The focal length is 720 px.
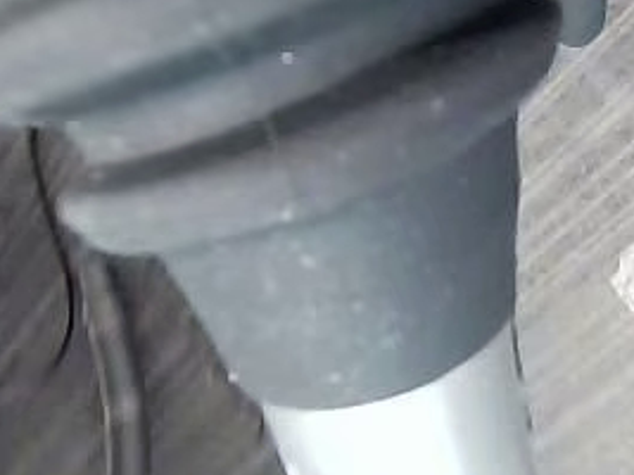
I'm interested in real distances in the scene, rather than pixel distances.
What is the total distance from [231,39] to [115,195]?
0.70 inches

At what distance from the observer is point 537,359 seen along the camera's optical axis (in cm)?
66.1

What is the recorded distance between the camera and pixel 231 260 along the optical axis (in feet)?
0.202

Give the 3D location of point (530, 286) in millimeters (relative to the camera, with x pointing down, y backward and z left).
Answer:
(44, -648, -196)

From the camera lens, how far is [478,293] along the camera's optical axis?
71 millimetres

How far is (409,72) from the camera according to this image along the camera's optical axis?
56 millimetres

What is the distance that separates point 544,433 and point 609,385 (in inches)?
3.15

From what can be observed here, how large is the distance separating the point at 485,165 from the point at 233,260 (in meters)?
0.024

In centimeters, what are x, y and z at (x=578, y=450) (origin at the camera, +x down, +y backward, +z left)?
(19.6, -66.4, -24.3)

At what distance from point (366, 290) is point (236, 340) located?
16 mm

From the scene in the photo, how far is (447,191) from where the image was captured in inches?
2.41

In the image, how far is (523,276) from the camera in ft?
2.128

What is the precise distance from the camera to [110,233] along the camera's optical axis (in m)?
0.069

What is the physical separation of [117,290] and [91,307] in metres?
0.051

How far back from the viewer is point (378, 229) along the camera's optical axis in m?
0.061

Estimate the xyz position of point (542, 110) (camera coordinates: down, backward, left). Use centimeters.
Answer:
(-11.0, -60.3, -19.6)

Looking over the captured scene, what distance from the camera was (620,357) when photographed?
0.625 metres

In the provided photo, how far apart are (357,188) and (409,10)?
0.048 feet
